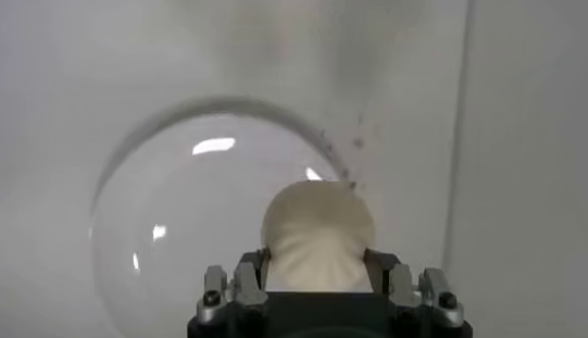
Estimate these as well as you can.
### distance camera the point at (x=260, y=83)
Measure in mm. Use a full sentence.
The range from the camera to the point at (x=260, y=83) is 421 mm.

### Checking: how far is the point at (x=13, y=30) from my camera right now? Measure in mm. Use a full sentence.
The estimated depth of the point at (x=13, y=30) from the camera is 369 mm.

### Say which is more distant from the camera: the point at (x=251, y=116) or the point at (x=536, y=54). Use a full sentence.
Out of the point at (x=251, y=116) and the point at (x=536, y=54), the one further from the camera is the point at (x=536, y=54).

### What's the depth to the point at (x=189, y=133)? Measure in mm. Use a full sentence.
The range from the camera to the point at (x=189, y=133) is 395 mm.

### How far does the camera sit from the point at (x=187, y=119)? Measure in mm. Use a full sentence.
Seen from the camera, the point at (x=187, y=119) lies at a depth of 390 mm.

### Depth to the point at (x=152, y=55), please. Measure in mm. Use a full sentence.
The point at (x=152, y=55) is at a depth of 396 mm.

